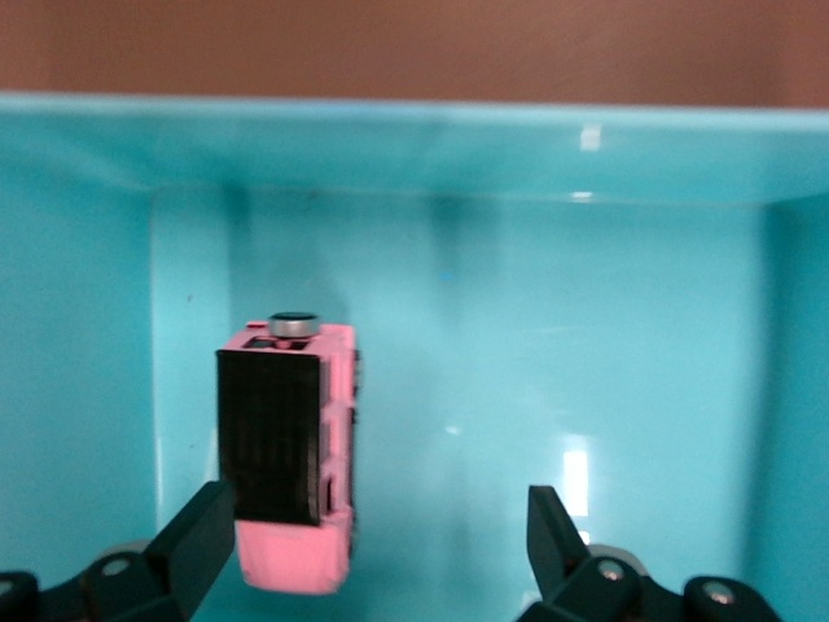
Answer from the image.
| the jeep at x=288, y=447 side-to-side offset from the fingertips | 3.2 cm left. |
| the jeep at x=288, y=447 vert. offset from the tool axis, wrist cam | 1.6 cm up. |
